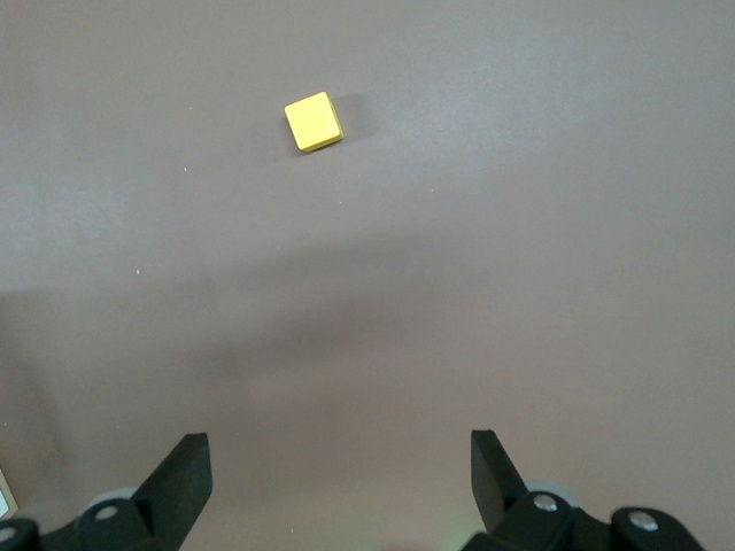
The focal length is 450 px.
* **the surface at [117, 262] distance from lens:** 588 mm
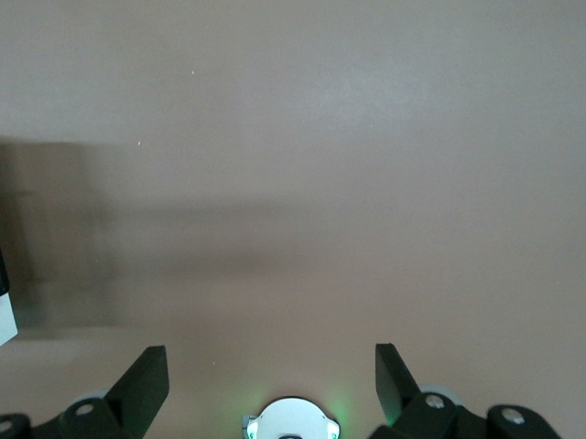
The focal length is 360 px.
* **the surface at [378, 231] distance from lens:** 633 mm
